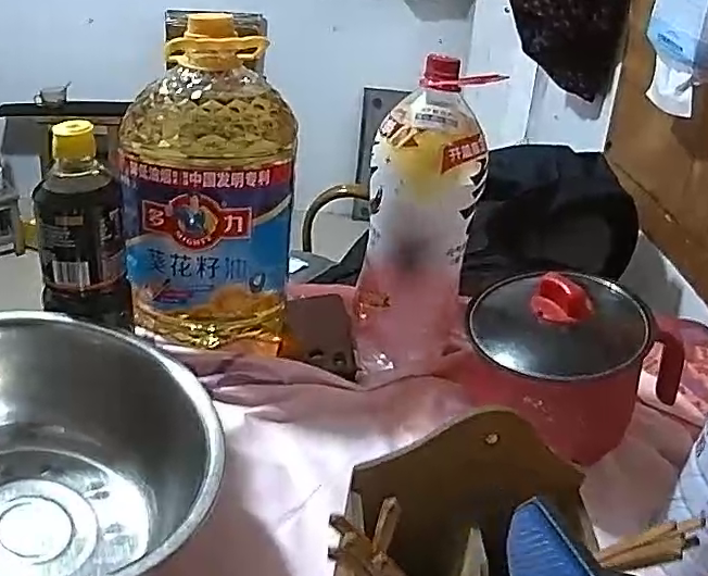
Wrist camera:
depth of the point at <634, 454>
0.604m or so.

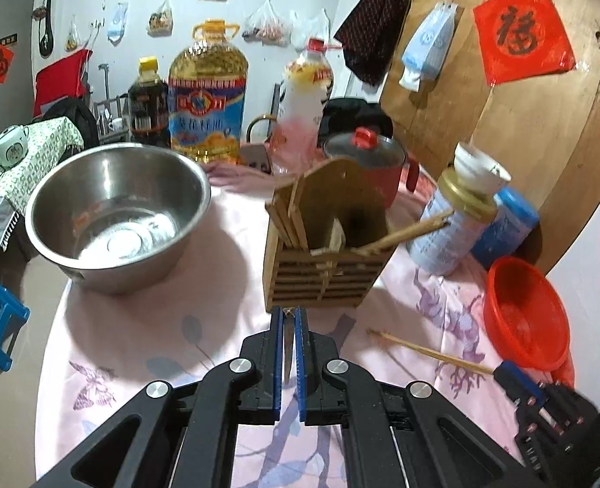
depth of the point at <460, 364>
0.343m or so.

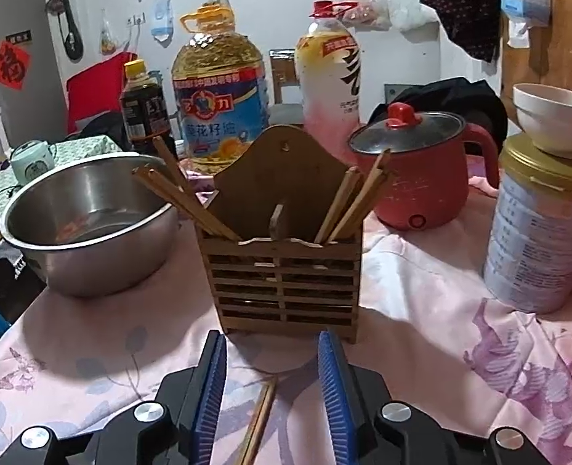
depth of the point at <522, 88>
0.335m or so.

